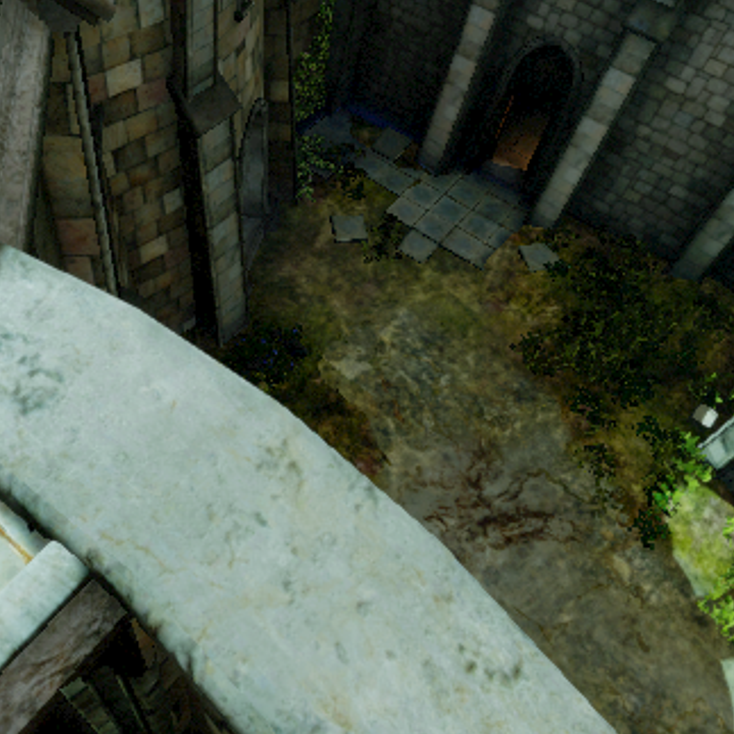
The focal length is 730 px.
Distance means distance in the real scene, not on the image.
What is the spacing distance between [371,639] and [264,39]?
13.9 meters

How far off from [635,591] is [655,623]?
0.56 m

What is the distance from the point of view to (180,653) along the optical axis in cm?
210

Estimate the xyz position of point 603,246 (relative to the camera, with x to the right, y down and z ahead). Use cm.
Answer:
(543, -292, 1793)

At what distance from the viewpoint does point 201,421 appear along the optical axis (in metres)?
2.49

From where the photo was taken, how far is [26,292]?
2.64m

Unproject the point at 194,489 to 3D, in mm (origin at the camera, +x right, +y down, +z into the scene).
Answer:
(-578, 396, 2356)

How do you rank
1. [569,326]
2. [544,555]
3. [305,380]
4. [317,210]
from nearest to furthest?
[544,555] < [305,380] < [569,326] < [317,210]

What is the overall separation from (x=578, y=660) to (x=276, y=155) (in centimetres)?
1166

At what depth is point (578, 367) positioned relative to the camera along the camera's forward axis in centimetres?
1561

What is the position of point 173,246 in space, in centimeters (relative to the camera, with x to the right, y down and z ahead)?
(-361, -224, 1291)

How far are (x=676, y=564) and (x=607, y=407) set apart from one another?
10.2 feet

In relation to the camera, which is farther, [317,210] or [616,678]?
[317,210]

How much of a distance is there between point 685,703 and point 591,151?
10691mm

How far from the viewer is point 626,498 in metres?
14.3

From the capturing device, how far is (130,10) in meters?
9.01

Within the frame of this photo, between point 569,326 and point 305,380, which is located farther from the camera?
point 569,326

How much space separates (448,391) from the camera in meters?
15.3

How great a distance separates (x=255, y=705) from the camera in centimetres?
206

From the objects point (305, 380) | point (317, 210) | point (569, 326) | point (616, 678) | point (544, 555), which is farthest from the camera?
point (317, 210)

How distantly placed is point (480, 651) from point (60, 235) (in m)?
6.03

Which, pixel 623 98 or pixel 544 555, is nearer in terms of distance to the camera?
pixel 544 555

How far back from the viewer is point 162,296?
13.6m
